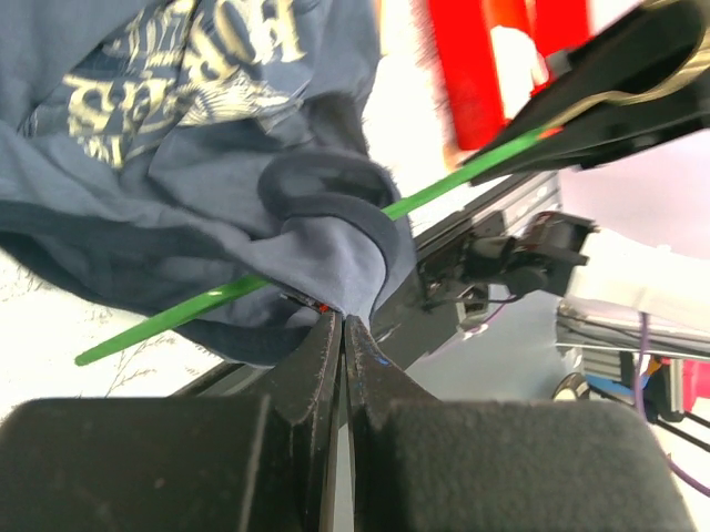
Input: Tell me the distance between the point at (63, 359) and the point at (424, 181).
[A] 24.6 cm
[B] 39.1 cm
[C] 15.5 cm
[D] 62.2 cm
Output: [B] 39.1 cm
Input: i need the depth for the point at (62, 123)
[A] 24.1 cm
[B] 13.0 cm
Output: [A] 24.1 cm
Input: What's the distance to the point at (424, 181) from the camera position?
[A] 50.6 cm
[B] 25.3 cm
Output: [A] 50.6 cm
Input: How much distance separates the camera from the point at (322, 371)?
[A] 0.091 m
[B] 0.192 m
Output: [A] 0.091 m
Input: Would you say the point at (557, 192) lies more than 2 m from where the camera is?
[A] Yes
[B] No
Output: [B] No
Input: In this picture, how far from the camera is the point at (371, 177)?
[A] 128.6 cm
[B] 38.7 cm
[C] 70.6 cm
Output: [B] 38.7 cm
